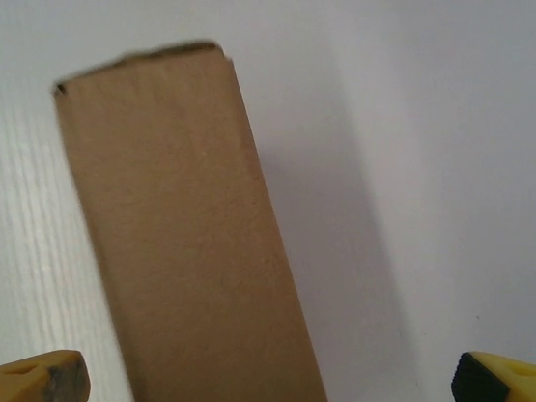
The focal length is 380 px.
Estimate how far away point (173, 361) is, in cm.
8.9
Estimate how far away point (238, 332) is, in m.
0.091
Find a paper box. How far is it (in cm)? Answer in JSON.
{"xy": [199, 271], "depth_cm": 9.1}
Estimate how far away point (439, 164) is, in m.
0.203
